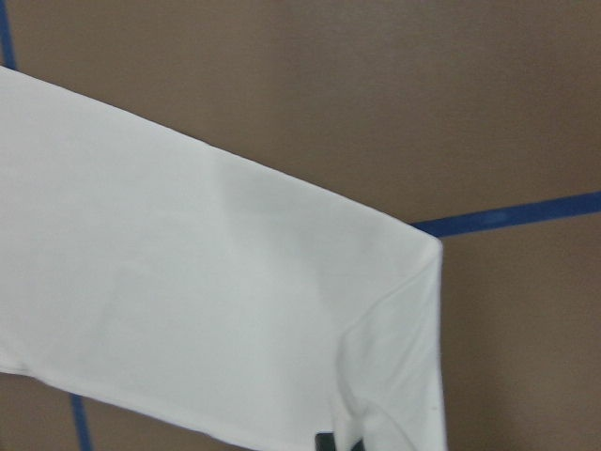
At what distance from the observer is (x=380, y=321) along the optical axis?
8.96 inches

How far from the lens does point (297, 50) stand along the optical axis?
24.1cm

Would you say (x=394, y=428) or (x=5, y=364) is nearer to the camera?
(x=394, y=428)

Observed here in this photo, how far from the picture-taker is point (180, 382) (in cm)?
26.9

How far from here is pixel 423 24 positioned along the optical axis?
22.5cm

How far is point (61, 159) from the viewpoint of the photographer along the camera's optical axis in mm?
281

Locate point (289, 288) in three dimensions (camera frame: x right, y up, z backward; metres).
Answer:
(-0.007, -0.037, -0.247)

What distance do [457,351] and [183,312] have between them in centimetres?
15.9

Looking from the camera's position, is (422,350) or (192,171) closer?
(422,350)

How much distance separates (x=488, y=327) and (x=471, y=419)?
0.051 m

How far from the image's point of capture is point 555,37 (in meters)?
0.211

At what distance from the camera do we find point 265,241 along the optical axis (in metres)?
0.249

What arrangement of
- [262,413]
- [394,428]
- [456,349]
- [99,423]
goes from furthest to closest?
1. [99,423]
2. [262,413]
3. [456,349]
4. [394,428]

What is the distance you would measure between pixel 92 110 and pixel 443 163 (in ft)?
0.704

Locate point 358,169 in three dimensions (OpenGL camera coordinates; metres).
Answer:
(0.031, 0.030, -0.237)

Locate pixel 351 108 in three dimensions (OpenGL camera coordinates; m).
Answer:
(0.027, 0.063, -0.236)

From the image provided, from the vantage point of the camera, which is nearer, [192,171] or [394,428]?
[394,428]

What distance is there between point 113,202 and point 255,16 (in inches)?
5.59

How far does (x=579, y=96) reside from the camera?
8.28 inches

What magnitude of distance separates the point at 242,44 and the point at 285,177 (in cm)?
8.0

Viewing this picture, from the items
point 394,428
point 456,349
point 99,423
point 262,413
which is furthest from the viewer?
point 99,423

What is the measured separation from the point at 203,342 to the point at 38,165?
6.28 inches

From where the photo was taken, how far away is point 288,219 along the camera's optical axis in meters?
0.245
